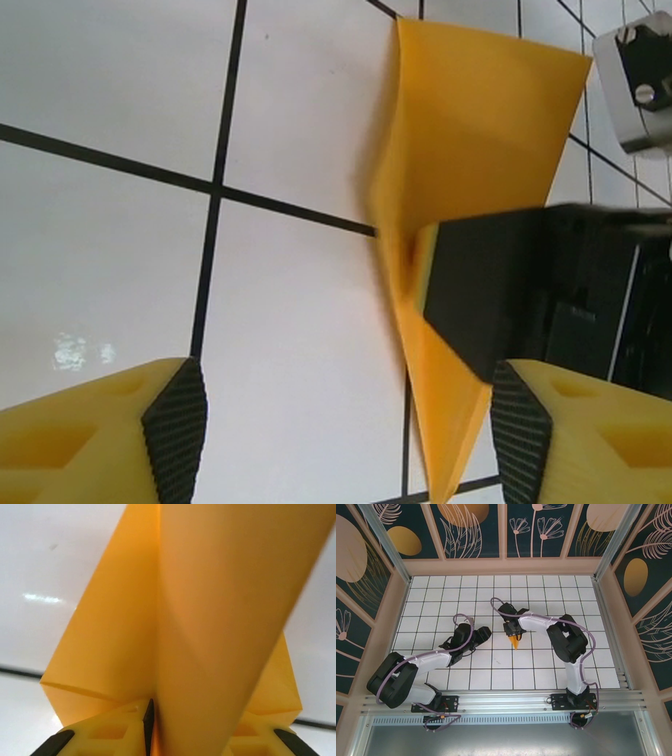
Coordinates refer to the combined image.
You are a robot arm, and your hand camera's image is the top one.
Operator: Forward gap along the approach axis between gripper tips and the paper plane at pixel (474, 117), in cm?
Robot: 14.7
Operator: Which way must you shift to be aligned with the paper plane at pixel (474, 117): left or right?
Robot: right
